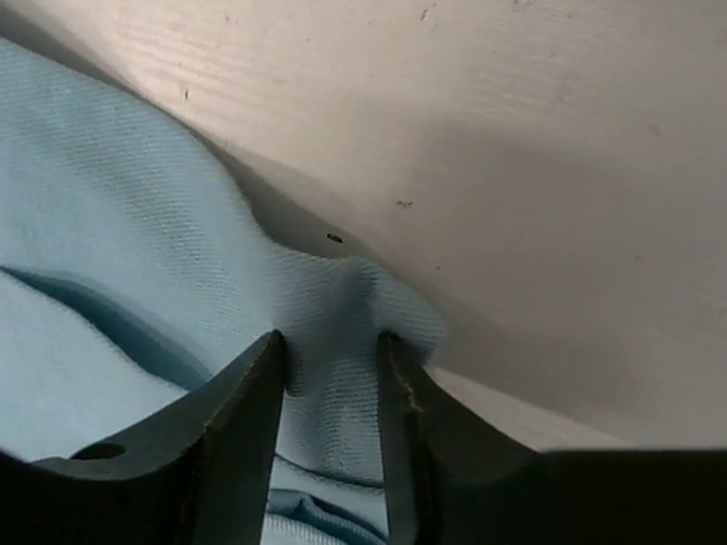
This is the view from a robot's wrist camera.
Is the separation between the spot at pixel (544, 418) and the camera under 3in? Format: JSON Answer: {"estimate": false}
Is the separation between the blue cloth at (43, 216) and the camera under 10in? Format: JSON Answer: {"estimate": true}
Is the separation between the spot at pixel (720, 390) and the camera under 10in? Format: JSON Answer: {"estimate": true}
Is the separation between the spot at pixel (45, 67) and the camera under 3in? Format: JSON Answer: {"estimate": false}
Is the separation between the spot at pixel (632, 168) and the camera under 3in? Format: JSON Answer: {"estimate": false}
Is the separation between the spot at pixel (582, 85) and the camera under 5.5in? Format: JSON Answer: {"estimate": true}
